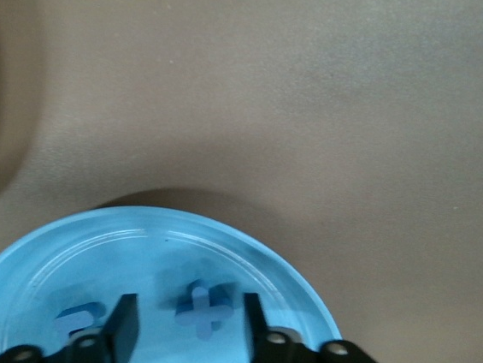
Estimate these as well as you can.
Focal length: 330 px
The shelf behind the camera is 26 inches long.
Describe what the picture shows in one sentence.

A blue plate holding two small blue-purple pieces, one of them cross-shaped, sits on a plain beige surface with black gripper fingers at the bottom edge.

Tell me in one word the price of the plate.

Unknown

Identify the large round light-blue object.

It is a plate.

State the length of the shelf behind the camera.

26 inches

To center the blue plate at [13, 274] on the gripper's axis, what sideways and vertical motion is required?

Translate 8.7 centimeters left and 1.7 centimeters up.

